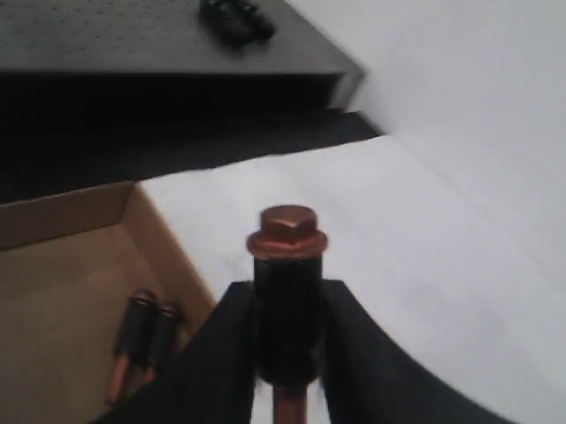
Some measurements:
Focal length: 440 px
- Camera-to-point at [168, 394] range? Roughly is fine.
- roughly 68 millimetres
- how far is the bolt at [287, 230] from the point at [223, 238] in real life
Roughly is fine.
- roughly 215 millimetres
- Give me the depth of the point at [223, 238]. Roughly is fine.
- roughly 306 millimetres
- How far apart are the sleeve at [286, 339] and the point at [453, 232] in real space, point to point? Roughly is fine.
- roughly 324 millimetres
